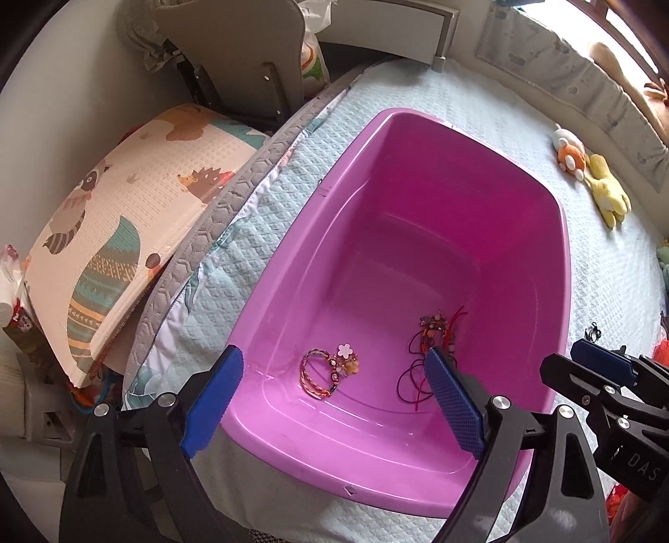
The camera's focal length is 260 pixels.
Question: What is the range offset of the point at (315, 129) behind the point at (224, 382) (cm)? Digits only.
Answer: 37.7

Question: Find the depth of the point at (139, 327). Report lengths in cm. Digits only.
Answer: 34.9

Question: Depth reading at the point at (259, 470) (cm)? Digits only.
Answer: 26.4

